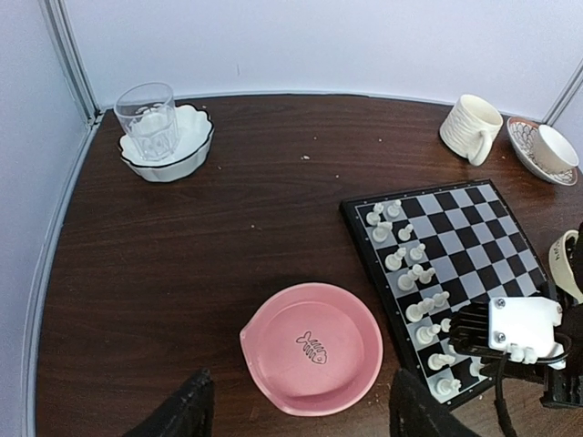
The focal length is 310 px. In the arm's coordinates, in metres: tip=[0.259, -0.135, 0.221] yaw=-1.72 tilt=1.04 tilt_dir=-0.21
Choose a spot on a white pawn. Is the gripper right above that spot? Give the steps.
White pawn: pixel (404, 234)
Spot straight below the gripper: (280, 402)
Gap right in the image ≈ 0.144 m
Gap up in the image ≈ 0.191 m
Image right, in the arm's axes = (cos(yaw), sin(yaw)) = (cos(-1.72), sin(-1.72)) = (-0.149, -0.989)
Image up, in the arm's axes = (-sin(yaw), cos(yaw)) = (0.989, -0.149)
Move = gap right × image right + gap up × image up = 0.144 × (-0.149, -0.989) + 0.191 × (0.989, -0.149) = (0.167, -0.171) m
New position = tip + move = (0.259, -0.135) + (0.167, -0.171) = (0.426, -0.306) m
Length of the move = √(0.167² + (-0.171)²) = 0.239 m
Lined up (within 0.02 m)? 0.239 ≥ 0.02, so no
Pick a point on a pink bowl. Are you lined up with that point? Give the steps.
Pink bowl: pixel (312, 341)
Spot straight below the gripper: (280, 402)
Gap right in the image ≈ 0.033 m
Gap up in the image ≈ 0.064 m
Image right, in the arm's axes = (cos(yaw), sin(yaw)) = (cos(-1.72), sin(-1.72)) = (-0.149, -0.989)
Image up, in the arm's axes = (-sin(yaw), cos(yaw)) = (0.989, -0.149)
Move = gap right × image right + gap up × image up = 0.033 × (-0.149, -0.989) + 0.064 × (0.989, -0.149) = (0.058, -0.042) m
New position = tip + move = (0.259, -0.135) + (0.058, -0.042) = (0.317, -0.177) m
Length of the move = √(0.058² + (-0.042)²) = 0.072 m
Lined up (within 0.02 m)? 0.072 ≥ 0.02, so no
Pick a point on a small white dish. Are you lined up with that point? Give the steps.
Small white dish: pixel (195, 125)
Spot straight below the gripper: (280, 402)
Gap right in the image ≈ -0.146 m
Gap up in the image ≈ 0.361 m
Image right, in the arm's axes = (cos(yaw), sin(yaw)) = (cos(-1.72), sin(-1.72)) = (-0.149, -0.989)
Image up, in the arm's axes = (-sin(yaw), cos(yaw)) = (0.989, -0.149)
Move = gap right × image right + gap up × image up = -0.146 × (-0.149, -0.989) + 0.361 × (0.989, -0.149) = (0.379, 0.091) m
New position = tip + move = (0.259, -0.135) + (0.379, 0.091) = (0.638, -0.044) m
Length of the move = √(0.379² + 0.091²) = 0.390 m
Lined up (within 0.02 m)? 0.390 ≥ 0.02, so no
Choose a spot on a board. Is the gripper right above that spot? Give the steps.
Board: pixel (480, 254)
Spot straight below the gripper: (280, 402)
Gap right in the image ≈ 0.262 m
Gap up in the image ≈ 0.171 m
Image right, in the arm's axes = (cos(yaw), sin(yaw)) = (cos(-1.72), sin(-1.72)) = (-0.149, -0.989)
Image up, in the arm's axes = (-sin(yaw), cos(yaw)) = (0.989, -0.149)
Move = gap right × image right + gap up × image up = 0.262 × (-0.149, -0.989) + 0.171 × (0.989, -0.149) = (0.130, -0.285) m
New position = tip + move = (0.259, -0.135) + (0.130, -0.285) = (0.389, -0.420) m
Length of the move = √(0.130² + (-0.285)²) = 0.313 m
Lined up (within 0.02 m)? 0.313 ≥ 0.02, so no
